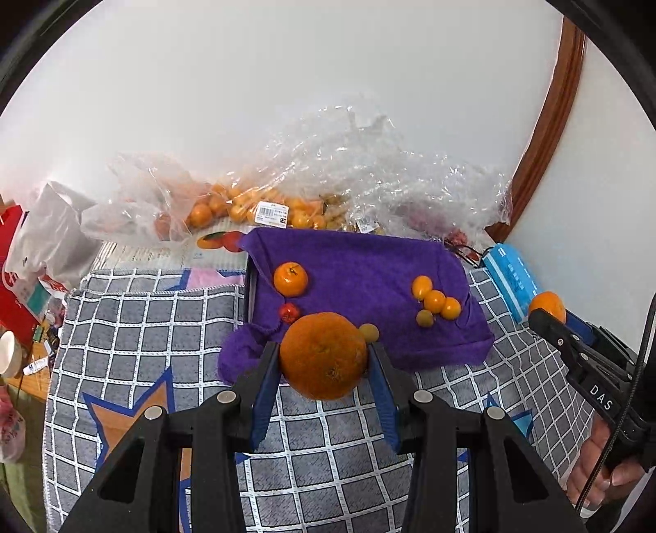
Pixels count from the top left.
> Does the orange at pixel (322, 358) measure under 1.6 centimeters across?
No
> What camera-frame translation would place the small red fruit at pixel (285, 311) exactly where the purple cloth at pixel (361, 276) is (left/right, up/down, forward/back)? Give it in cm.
Right 9.7 centimeters, up 4.3 centimeters, forward 8.4 centimeters
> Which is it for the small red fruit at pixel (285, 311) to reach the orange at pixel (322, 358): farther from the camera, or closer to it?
Closer
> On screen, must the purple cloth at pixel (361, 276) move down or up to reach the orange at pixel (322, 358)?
Down
